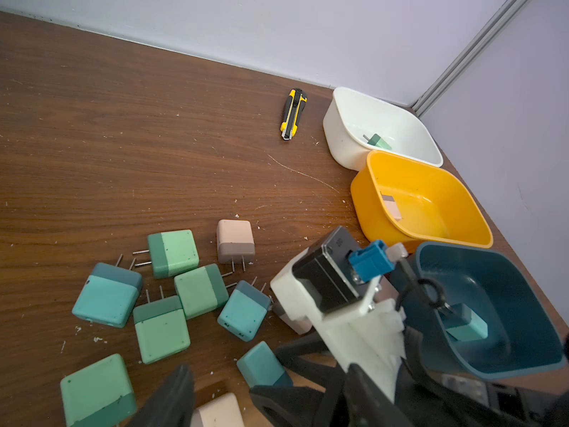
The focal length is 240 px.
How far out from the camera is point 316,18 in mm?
540

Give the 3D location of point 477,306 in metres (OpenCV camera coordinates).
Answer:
(0.326, 0.149, 0.423)

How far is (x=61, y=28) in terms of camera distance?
375 millimetres

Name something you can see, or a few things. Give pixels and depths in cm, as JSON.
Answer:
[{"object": "pink plug", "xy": [219, 410], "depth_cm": 18.1}, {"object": "teal-blue plug", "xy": [261, 363], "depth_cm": 20.5}]

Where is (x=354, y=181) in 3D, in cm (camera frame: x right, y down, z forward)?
(12.1, -5.0, 43.7)

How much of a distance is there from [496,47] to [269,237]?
2.563 feet

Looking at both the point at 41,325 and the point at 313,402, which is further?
the point at 41,325

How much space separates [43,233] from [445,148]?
92.3cm

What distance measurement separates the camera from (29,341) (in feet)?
0.568

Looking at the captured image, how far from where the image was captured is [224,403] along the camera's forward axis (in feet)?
0.610

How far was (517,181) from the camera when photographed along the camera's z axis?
2.062 feet

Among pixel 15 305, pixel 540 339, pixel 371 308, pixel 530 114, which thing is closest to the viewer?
pixel 371 308

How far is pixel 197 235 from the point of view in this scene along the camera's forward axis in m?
0.285

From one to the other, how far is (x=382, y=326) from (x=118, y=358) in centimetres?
19.8

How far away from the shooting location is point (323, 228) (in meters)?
0.379

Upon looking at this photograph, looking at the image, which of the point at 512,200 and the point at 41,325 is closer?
the point at 41,325

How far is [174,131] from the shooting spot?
1.172ft

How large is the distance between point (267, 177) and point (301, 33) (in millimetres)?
355
